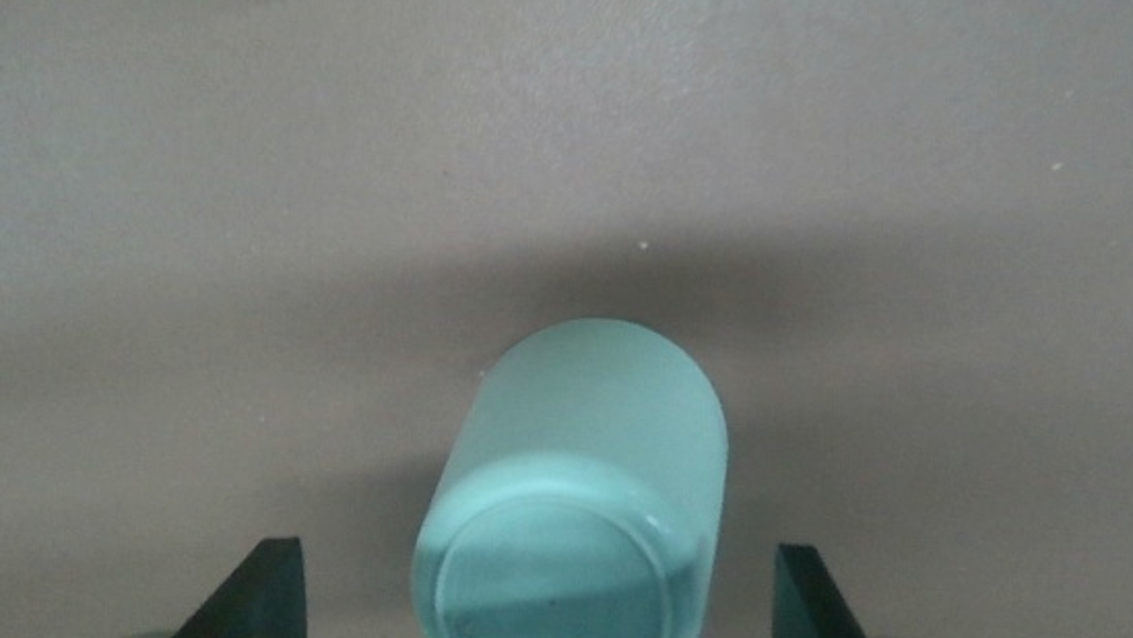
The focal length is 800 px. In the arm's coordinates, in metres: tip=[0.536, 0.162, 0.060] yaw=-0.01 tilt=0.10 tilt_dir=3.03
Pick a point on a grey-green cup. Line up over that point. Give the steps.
Grey-green cup: at (576, 519)
Spot straight below the gripper: (547, 564)
Gap right in the picture ≈ 0.009 m
Gap up in the picture ≈ 0.019 m
Picture right, in the arm's axes = (cos(yaw), sin(yaw)) = (cos(-0.01), sin(-0.01)) = (1.000, -0.010)
Picture up, in the arm's axes = (-sin(yaw), cos(yaw)) = (0.010, 1.000)
Move = gap right × picture right + gap up × picture up = 0.009 × (1.000, -0.010) + 0.019 × (0.010, 1.000) = (0.009, 0.019) m
New position = tip + move = (0.536, 0.162) + (0.009, 0.019) = (0.545, 0.181) m
Length of the move = √(0.009² + 0.019²) = 0.021 m
Lined up already (within 0.02 m)? 0.021 ≥ 0.02, so no
